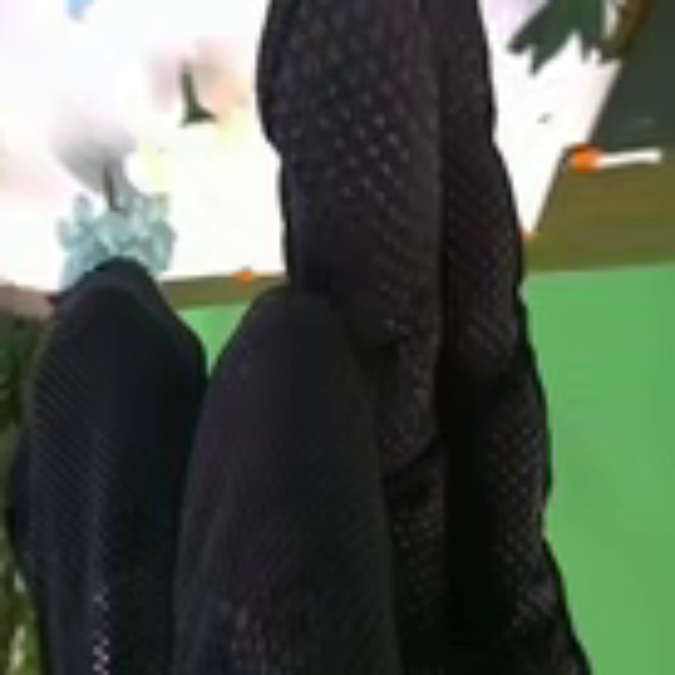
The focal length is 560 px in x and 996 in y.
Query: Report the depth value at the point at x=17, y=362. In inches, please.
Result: 105.0
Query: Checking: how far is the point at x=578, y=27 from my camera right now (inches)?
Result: 5.9
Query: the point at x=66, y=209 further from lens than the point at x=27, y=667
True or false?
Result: False
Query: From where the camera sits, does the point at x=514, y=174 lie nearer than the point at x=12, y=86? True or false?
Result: False
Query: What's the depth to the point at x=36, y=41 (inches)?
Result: 6.1
